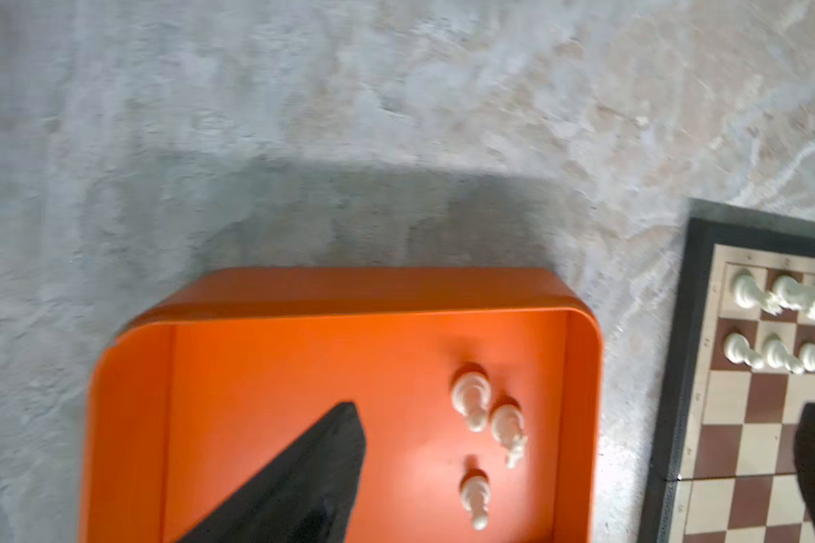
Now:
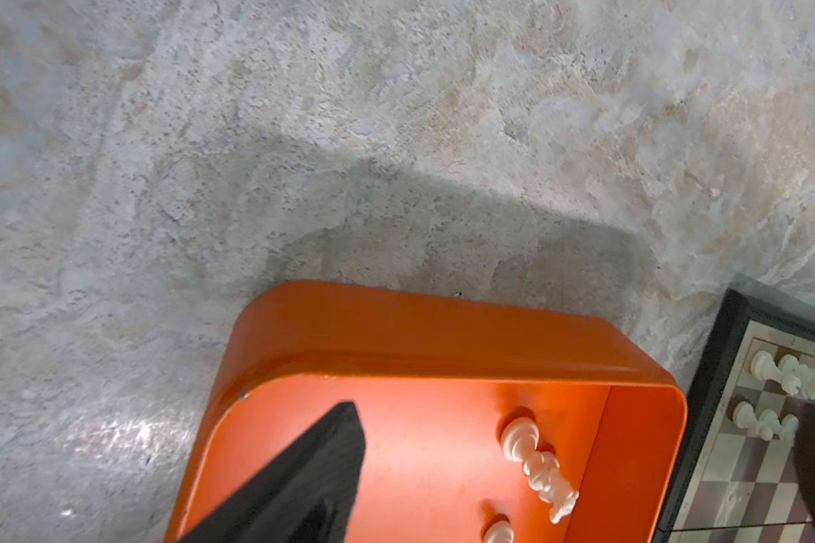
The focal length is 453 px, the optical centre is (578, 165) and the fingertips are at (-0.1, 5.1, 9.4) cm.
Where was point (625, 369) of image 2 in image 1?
[513, 296]
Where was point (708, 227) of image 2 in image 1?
[644, 157]
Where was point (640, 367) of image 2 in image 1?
[531, 293]
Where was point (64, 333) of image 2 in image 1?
[50, 334]
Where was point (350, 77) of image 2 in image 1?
[226, 91]
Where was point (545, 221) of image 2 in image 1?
[448, 182]
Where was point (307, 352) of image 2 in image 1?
[171, 308]
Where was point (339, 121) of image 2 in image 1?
[225, 129]
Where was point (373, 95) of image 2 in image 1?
[249, 102]
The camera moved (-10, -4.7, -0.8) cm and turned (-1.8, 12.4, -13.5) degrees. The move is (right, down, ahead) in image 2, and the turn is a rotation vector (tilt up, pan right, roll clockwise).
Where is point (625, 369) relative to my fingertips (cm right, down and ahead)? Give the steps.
Match in image 1: (513, 296)
Lens distortion: small
With the camera's turn undone = (513, 296) rotated by (1.8, -12.4, 13.5) degrees = (380, 257)
Parallax in x = 380 − 625 = -245 px
Pixels from centre = 380 − 578 = -198 px
Depth = (focal length × move right − pixels from centre × move ahead) ÷ parallax = (453 × (-10) − (-198) × (-0.8)) ÷ (-245) = (-4530 − 158.4) ÷ (-245) = -4688.4 ÷ (-245) = 19.1 cm
Right of the camera ≈ 2.0 cm
Down from the camera ≈ 8.0 cm
From the fingertips = (right, down, depth) − fingertips = (2.0, 8.0, 19.1) − (-0.1, 5.1, 9.4) = (2.1, 2.9, 9.7) cm
Is that point where the fingertips would close? no
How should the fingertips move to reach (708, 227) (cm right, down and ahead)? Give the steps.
Match in image 1: (644, 157)
Lens distortion: small
With the camera's turn undone = (644, 157) rotated by (1.8, -12.4, 13.5) degrees = (548, 147)
Parallax in x = 548 − 708 = -160 px
Pixels from centre = 548 − 578 = -30 px
Depth = (focal length × move right − pixels from centre × move ahead) ÷ parallax = (453 × (-10) − (-30) × (-0.8)) ÷ (-160) = (-4530 − 24) ÷ (-160) = -4554 ÷ (-160) = 28.5 cm
Right of the camera ≈ 8.2 cm
Down from the camera ≈ 3.6 cm
From the fingertips = (right, down, depth) − fingertips = (8.2, 3.6, 28.5) − (-0.1, 5.1, 9.4) = (8.3, -1.5, 19.1) cm
Is that point where the fingertips would close? no
